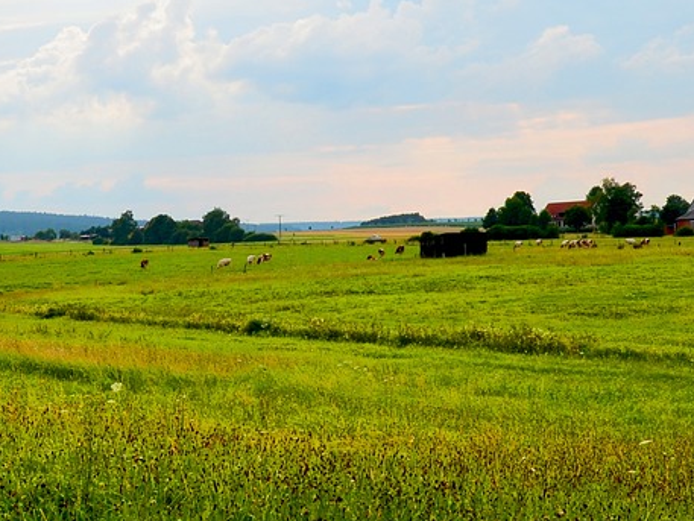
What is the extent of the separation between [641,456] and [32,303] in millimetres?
47824

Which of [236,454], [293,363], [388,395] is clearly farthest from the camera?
[293,363]

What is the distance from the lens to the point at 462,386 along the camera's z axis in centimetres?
2386

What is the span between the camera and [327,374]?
24681 mm

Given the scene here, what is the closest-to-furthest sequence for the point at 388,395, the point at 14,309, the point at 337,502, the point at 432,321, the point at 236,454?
the point at 337,502, the point at 236,454, the point at 388,395, the point at 432,321, the point at 14,309

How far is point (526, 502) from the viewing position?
8.78m

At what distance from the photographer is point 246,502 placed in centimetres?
799

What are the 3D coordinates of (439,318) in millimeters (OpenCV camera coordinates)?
(3866, 2476, 41467)

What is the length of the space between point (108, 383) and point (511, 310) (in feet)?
91.0

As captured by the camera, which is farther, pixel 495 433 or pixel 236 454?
pixel 495 433

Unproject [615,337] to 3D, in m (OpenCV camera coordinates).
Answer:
(9.48, 2.76, 34.96)

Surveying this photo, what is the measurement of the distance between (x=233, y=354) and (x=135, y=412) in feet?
52.6

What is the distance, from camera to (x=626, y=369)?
28259mm

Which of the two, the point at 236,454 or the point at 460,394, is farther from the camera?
the point at 460,394

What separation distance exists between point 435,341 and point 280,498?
27.1m

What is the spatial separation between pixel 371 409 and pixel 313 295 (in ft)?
121

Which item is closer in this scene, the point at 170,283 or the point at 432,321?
the point at 432,321

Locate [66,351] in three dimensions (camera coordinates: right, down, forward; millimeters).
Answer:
(-7639, 2480, 25564)

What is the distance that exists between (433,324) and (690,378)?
44.4 feet

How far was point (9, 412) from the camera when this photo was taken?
11.8 m

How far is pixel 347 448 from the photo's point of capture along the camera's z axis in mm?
11270

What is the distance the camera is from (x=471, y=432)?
15147 mm

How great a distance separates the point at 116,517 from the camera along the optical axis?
7429 mm
